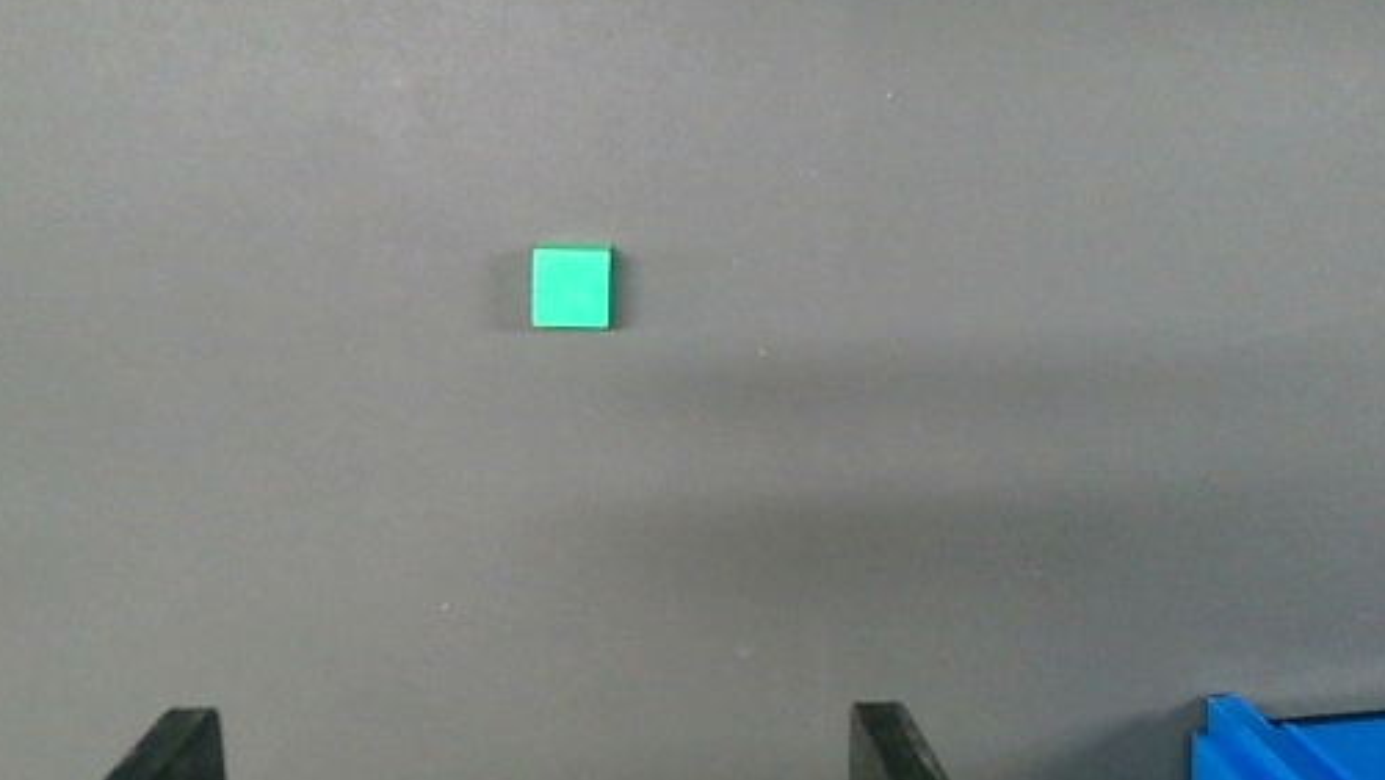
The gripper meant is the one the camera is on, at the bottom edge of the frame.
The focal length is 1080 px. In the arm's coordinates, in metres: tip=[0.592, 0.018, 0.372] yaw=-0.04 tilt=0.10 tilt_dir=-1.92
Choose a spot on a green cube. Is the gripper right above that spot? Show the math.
Green cube: at (573, 275)
Spot straight below the gripper: (609, 363)
Error right in the picture ≈ -0.015 m
Error up in the picture ≈ 0.045 m
Picture right, in the arm's axes = (cos(yaw), sin(yaw)) = (cos(-0.04), sin(-0.04)) = (0.999, -0.040)
Picture up, in the arm's axes = (-sin(yaw), cos(yaw)) = (0.040, 0.999)
Move = error right × picture right + error up × picture up = -0.015 × (0.999, -0.040) + 0.045 × (0.040, 0.999) = (-0.013, 0.046) m
New position = tip + move = (0.592, 0.018) + (-0.013, 0.046) = (0.579, 0.064) m
Distance to move = √((-0.013)² + 0.046²) = 0.048 m
Lined up (within 0.02 m)? 0.048 ≥ 0.02, so no
